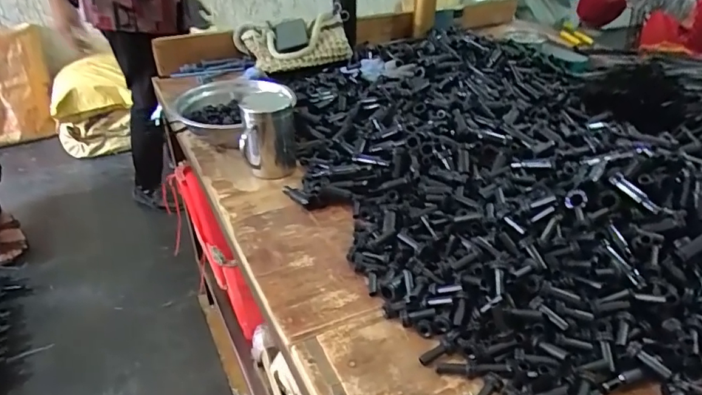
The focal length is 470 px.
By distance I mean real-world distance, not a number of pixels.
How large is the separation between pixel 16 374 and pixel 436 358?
1245 mm

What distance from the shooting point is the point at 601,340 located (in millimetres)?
460

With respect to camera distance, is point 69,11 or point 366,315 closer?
point 366,315

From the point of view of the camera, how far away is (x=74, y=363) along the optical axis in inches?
53.20

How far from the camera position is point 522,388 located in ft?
1.438

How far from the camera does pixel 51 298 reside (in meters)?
1.484

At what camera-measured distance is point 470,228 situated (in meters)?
0.569

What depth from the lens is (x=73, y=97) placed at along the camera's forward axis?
2054 mm

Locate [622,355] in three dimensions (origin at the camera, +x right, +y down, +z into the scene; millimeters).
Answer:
(257, 150, 449)

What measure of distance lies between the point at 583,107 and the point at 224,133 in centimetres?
66.2

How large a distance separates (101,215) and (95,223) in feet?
0.158

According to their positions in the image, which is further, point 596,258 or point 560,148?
point 560,148

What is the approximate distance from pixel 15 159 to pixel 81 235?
75.3cm

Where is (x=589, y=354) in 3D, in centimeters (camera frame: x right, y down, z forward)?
(22.9, 15.1, 45.6)

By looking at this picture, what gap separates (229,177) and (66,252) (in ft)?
4.239

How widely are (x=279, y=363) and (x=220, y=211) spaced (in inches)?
17.97

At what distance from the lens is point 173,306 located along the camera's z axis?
1.459 m

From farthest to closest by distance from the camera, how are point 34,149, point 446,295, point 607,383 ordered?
1. point 34,149
2. point 446,295
3. point 607,383

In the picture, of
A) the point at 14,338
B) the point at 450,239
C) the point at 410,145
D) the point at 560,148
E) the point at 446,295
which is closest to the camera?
the point at 446,295

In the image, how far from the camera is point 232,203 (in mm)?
702

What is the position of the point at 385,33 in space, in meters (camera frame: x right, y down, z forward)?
(0.099, -0.466, 1.347)

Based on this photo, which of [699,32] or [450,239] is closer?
[450,239]

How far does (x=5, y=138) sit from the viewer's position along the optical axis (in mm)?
2208
